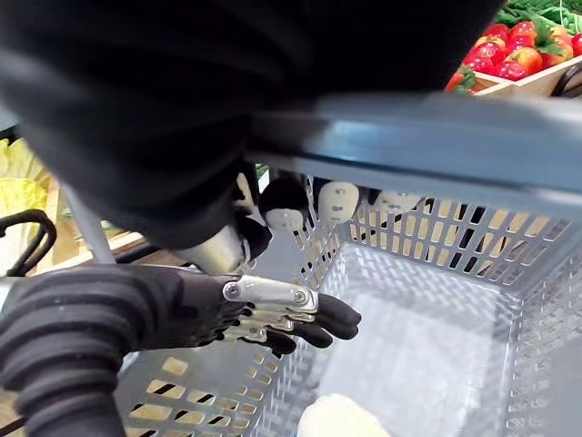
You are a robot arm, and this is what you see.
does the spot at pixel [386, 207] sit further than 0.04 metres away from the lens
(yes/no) yes
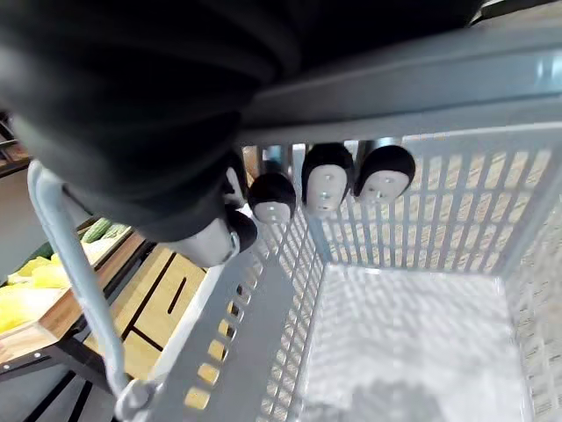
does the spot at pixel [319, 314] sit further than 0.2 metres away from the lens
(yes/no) yes
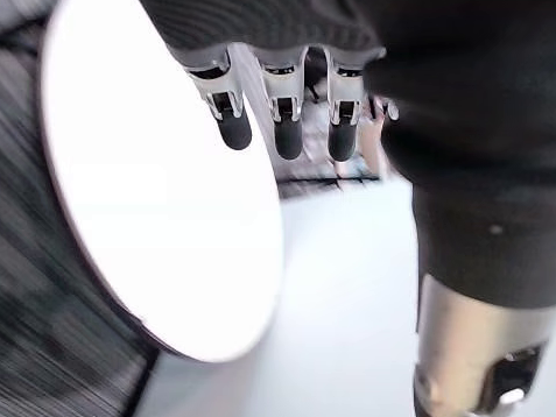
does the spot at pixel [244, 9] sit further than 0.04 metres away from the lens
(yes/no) yes
